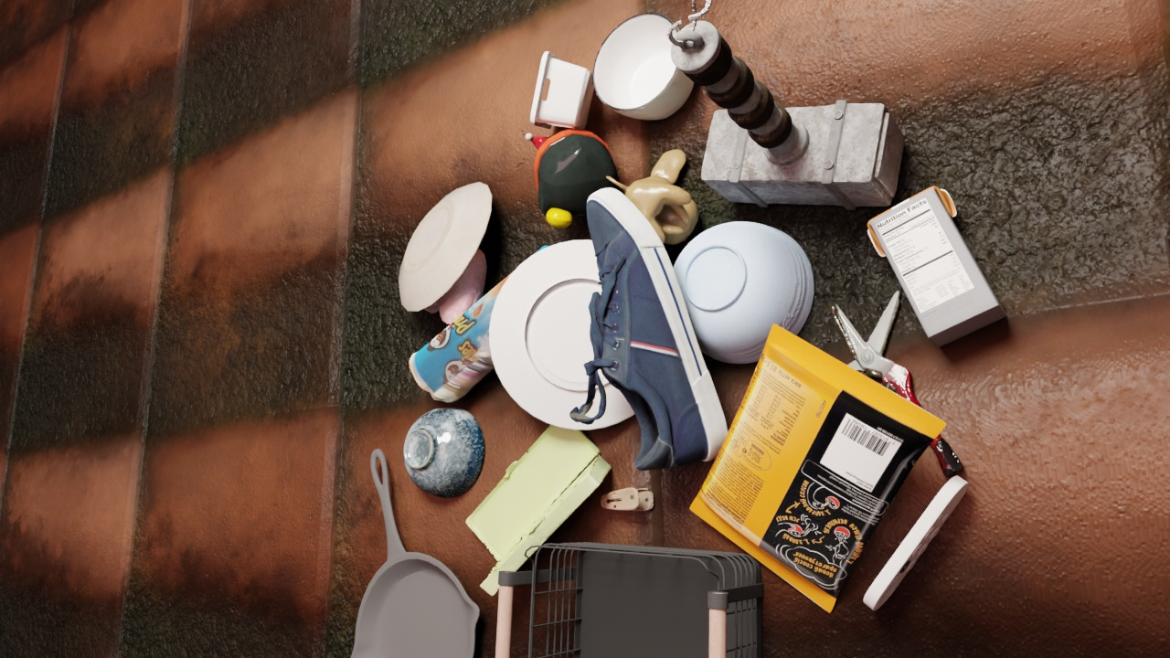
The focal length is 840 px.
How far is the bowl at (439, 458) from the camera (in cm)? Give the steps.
Edges: (443, 407), (443, 497)
Real size ≈ 11.1 cm
Size in the image = 497 − 407 = 90 px
Depth = focal length × real size / size in the image = 840 × 11.1 / 90 = 103.6 cm
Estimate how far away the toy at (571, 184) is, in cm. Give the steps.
Edges: (565, 129), (565, 228)
Real size ≈ 11.5 cm
Size in the image = 228 − 129 = 99 px
Depth = focal length × real size / size in the image = 840 × 11.5 / 99 = 97.6 cm
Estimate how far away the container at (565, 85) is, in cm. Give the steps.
Edges: (551, 52), (536, 125)
Real size ≈ 8.8 cm
Size in the image = √((551 − 536)² + (125 − 52)²) = 75 px
Depth = focal length × real size / size in the image = 840 × 8.8 / 75 = 98.6 cm
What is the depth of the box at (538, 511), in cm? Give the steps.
Edges: (603, 458), (480, 585)
Real size ≈ 19.8 cm
Size in the image = √((603 − 480)² + (585 − 458)²) = 177 px
Depth = focal length × real size / size in the image = 840 × 19.8 / 177 = 94.0 cm
